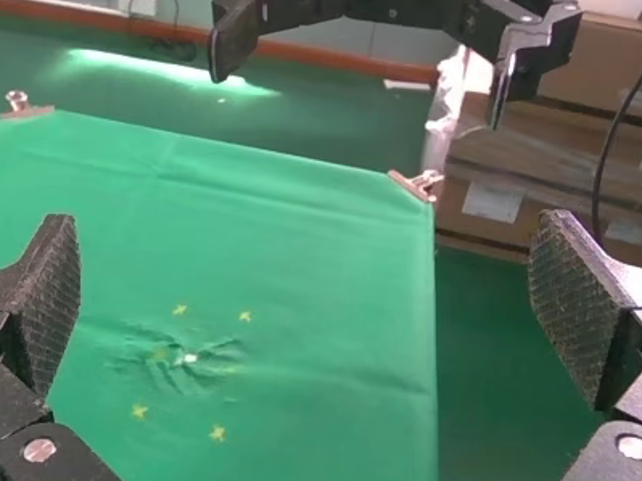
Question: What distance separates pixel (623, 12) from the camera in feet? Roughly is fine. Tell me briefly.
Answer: Maybe 6 ft.

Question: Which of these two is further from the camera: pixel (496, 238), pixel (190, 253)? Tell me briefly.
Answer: Pixel (496, 238) is the more distant one.

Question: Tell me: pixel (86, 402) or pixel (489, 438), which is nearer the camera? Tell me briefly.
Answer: Pixel (86, 402) is nearer.

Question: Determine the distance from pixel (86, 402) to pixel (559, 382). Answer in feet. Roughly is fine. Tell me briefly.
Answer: I'd say 4 ft.

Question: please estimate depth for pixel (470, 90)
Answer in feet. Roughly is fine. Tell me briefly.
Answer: About 6 ft from the camera.

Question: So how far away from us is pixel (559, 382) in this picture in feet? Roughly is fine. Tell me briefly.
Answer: Depth: 6 ft.

